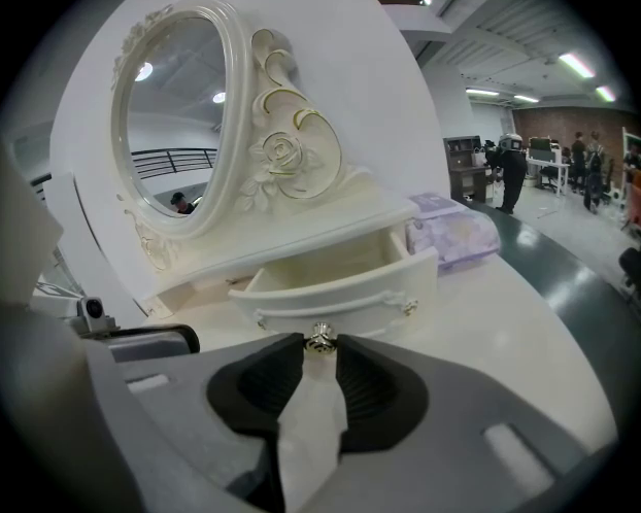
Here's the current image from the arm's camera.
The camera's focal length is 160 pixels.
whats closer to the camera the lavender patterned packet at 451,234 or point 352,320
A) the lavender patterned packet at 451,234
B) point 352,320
B) point 352,320

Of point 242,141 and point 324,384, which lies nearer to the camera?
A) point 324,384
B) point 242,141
A) point 324,384

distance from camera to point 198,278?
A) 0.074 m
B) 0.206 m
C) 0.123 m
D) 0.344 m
B) 0.206 m

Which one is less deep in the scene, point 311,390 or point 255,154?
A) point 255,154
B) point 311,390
B) point 311,390

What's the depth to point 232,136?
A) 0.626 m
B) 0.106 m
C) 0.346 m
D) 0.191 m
D) 0.191 m

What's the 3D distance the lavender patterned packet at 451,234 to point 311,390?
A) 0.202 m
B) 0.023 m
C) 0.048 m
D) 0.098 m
A) 0.202 m

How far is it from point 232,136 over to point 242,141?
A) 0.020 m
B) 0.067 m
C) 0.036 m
A) 0.020 m

